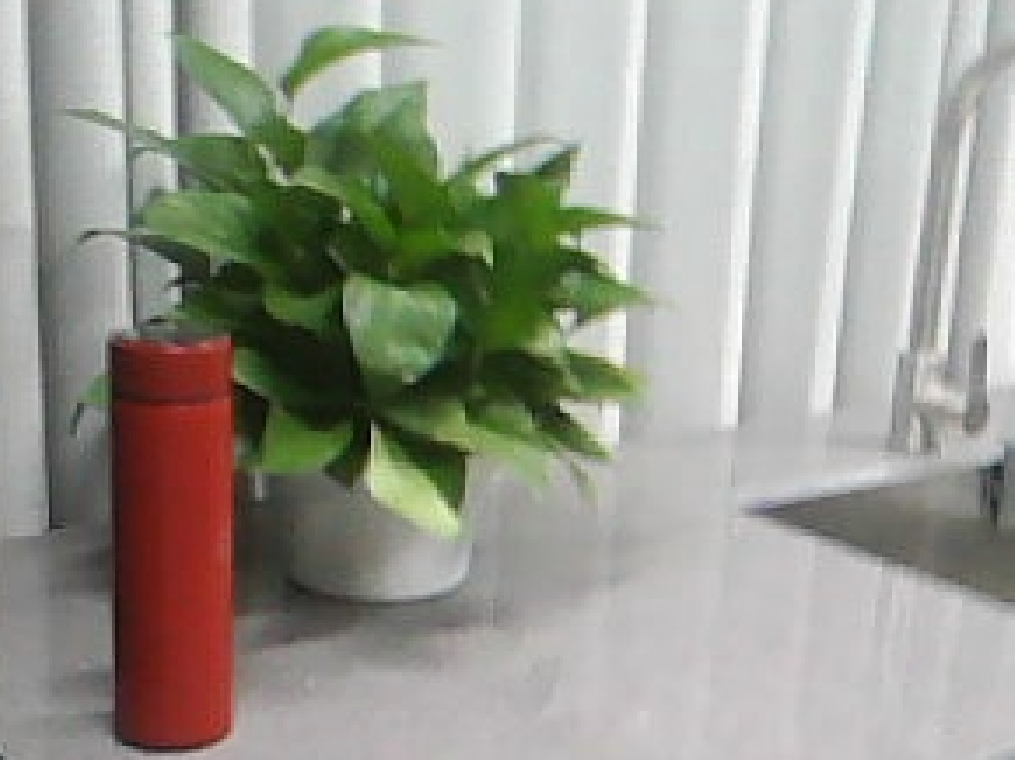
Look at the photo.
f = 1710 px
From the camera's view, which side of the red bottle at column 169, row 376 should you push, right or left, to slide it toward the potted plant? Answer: Left.
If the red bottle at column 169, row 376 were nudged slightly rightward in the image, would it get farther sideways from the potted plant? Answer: No.
